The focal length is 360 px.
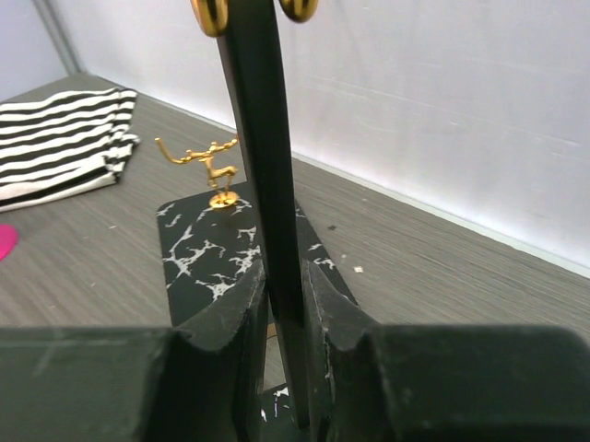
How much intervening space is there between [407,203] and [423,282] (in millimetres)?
110

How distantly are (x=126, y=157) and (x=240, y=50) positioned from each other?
453mm

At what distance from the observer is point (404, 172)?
40.0 cm

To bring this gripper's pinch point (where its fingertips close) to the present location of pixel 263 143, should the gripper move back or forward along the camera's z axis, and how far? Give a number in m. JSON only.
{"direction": "back", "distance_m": 0.065}

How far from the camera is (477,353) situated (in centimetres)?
3.3

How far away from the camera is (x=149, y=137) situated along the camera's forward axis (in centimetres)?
51.6

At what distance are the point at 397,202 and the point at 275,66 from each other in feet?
1.093

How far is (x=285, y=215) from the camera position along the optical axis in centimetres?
10.0

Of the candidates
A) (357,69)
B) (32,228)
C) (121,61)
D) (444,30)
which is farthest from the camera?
(121,61)

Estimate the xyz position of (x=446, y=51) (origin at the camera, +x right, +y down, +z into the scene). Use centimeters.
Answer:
(13.2, -14.7, 30.2)

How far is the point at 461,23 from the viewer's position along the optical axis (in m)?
0.283

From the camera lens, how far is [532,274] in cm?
31.1

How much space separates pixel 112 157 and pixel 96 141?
61 mm

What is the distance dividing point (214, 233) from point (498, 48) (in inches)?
11.09

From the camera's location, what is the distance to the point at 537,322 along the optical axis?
0.913 ft

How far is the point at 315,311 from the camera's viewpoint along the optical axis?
0.091 metres

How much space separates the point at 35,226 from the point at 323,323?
42.5 centimetres

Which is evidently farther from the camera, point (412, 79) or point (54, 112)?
point (54, 112)

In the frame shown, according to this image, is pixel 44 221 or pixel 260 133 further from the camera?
pixel 44 221

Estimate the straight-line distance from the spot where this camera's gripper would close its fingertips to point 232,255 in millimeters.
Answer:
179

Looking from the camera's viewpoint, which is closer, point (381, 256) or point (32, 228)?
point (381, 256)

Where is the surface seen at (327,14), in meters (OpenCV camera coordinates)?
(0.037, -0.205, 0.350)

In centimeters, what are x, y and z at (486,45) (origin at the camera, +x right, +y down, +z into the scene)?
(15.4, -14.1, 28.1)

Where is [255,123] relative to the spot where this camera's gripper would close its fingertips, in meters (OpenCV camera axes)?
(-0.006, -0.041, -0.068)

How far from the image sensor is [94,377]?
3.1 cm

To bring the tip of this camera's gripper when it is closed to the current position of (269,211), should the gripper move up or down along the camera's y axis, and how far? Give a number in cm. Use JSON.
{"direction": "up", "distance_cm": 2.2}

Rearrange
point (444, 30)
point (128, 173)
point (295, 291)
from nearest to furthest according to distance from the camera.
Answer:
point (295, 291) < point (444, 30) < point (128, 173)
